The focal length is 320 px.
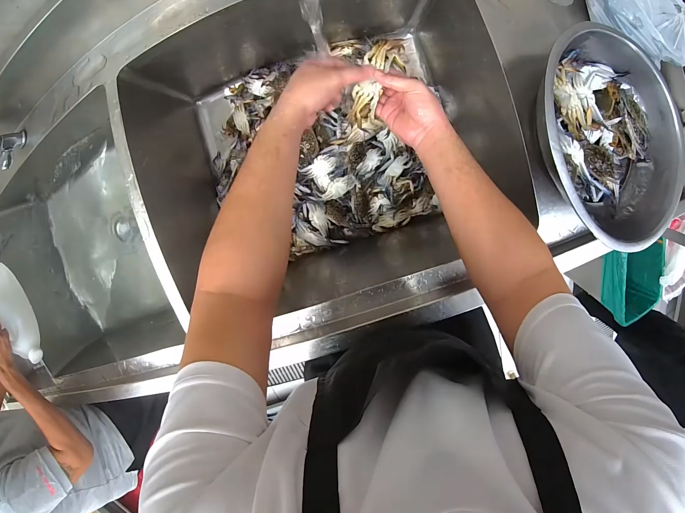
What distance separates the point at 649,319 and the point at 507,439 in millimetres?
1359

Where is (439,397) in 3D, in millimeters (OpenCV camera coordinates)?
(76, 113, 230)

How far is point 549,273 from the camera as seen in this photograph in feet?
0.926

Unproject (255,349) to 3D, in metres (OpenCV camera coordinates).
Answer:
(-0.085, 0.088, 0.291)

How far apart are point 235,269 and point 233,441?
16.2cm

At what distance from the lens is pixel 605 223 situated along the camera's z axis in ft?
1.317

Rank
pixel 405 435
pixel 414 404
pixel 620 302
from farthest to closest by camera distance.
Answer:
pixel 620 302 → pixel 414 404 → pixel 405 435

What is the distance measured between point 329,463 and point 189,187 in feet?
2.171

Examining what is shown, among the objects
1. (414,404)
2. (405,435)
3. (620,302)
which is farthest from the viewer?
(620,302)

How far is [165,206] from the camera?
58.6 cm

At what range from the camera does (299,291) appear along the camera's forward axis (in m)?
0.830

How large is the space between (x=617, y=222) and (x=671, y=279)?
3.190 feet

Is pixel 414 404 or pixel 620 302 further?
pixel 620 302

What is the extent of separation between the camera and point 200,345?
0.265m

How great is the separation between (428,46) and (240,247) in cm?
69.4

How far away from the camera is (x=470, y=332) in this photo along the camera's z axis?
0.530m

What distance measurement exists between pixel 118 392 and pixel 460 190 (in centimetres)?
77.0

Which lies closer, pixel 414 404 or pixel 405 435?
pixel 405 435

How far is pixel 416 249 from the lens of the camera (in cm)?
75.7

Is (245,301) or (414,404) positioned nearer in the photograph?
(414,404)

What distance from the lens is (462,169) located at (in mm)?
352

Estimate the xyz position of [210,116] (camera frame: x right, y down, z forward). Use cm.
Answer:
(-35.7, -36.8, 73.8)

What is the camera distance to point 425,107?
0.372 metres
